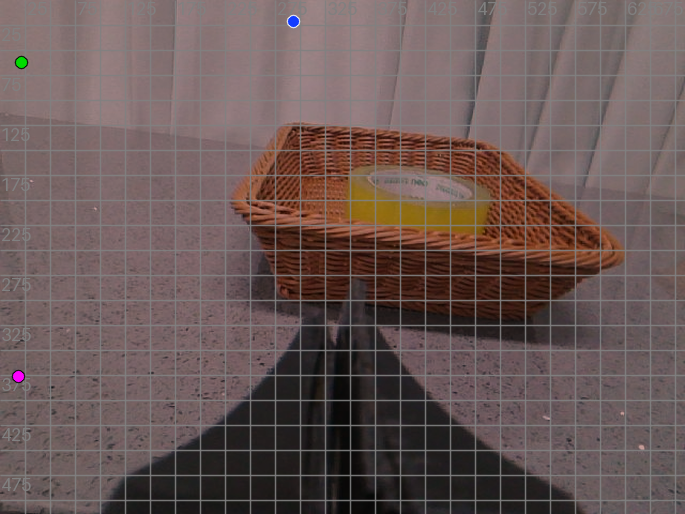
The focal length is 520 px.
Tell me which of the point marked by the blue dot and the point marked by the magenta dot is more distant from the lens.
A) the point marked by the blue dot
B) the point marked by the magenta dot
A
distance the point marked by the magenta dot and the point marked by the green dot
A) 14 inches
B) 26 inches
B
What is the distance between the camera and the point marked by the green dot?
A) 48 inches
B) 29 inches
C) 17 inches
B
